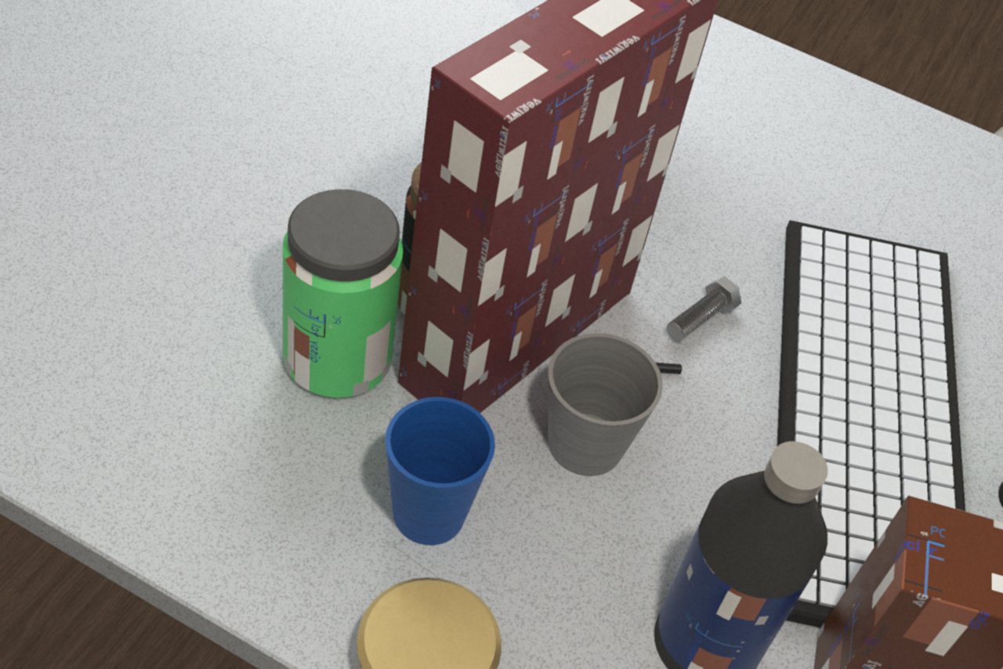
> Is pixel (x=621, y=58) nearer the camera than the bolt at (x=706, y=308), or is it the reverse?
pixel (x=621, y=58)
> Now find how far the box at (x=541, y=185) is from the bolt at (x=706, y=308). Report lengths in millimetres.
260
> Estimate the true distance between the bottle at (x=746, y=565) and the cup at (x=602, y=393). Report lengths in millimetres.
234
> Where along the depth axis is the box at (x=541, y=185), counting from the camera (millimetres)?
781
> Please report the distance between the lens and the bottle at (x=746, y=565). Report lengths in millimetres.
715
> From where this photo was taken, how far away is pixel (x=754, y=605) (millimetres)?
736
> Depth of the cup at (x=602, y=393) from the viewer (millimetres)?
925
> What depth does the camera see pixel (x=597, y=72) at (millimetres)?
748
